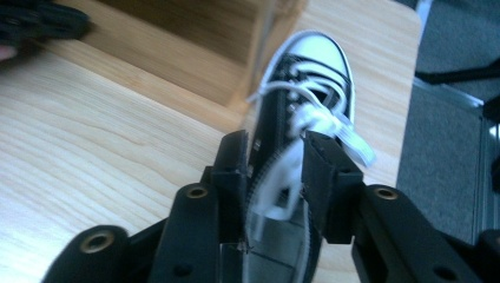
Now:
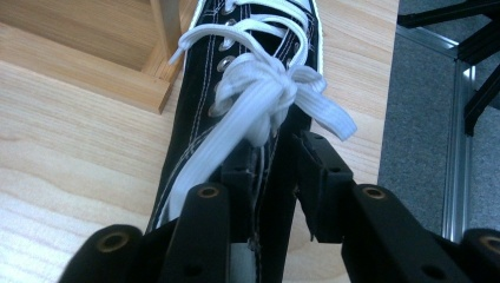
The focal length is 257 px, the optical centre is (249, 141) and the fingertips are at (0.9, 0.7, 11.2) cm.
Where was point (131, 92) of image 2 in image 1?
[218, 120]
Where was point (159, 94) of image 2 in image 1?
[236, 124]
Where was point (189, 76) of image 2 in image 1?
[264, 113]
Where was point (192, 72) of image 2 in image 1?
[267, 111]
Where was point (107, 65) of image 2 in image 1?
[204, 101]
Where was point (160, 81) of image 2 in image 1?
[238, 115]
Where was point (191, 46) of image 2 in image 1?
[266, 94]
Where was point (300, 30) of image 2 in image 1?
[340, 89]
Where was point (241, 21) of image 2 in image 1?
[300, 81]
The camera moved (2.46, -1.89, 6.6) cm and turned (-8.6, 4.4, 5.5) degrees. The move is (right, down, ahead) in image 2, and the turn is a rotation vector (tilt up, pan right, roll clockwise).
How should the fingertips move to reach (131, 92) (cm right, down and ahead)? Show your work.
Match in image 1: (218, 120)
Lens distortion: small
With the camera's turn undone = (218, 120) rotated by (8.6, -4.4, -5.5) degrees = (193, 84)
Disparity in x = 193 − 131 = 62 px
Pixels from centre = 193 − 249 = -56 px
Depth = (focal length × move right − pixels from centre × move ahead) ÷ disparity = (257 × 2.46 − (-56) × 6.6) ÷ 62 = (632.22 − (-369.6)) ÷ 62 = 1001.82 ÷ 62 = 16.2 cm
Right of the camera = (x − centre x) × depth ÷ focal length = (131 − 249) × 16.2 ÷ 257 = -7.4 cm
Down from the camera = (y − centre y) × depth ÷ focal length = (92 − 141) × 16.2 ÷ 257 = -3.1 cm
Offset = (right, down, depth) − fingertips = (-7.4, -3.1, 16.2) − (0.9, 0.7, 11.2) = (-8.3, -3.8, 5.0) cm
Would closing now pinch that exact spot? no
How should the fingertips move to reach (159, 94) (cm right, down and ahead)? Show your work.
Match in image 1: (236, 124)
Lens distortion: small
With the camera's turn undone = (236, 124) rotated by (8.6, -4.4, -5.5) degrees = (212, 87)
Disparity in x = 212 − 159 = 53 px
Pixels from centre = 212 − 249 = -37 px
Depth = (focal length × move right − pixels from centre × move ahead) ÷ disparity = (257 × 2.46 − (-37) × 6.6) ÷ 53 = (632.22 − (-244.2)) ÷ 53 = 876.42 ÷ 53 = 16.5 cm
Right of the camera = (x − centre x) × depth ÷ focal length = (159 − 249) × 16.5 ÷ 257 = -5.8 cm
Down from the camera = (y − centre y) × depth ÷ focal length = (94 − 141) × 16.5 ÷ 257 = -3.0 cm
Offset = (right, down, depth) − fingertips = (-5.8, -3.0, 16.5) − (0.9, 0.7, 11.2) = (-6.7, -3.7, 5.3) cm
Would closing now pinch that exact spot? no
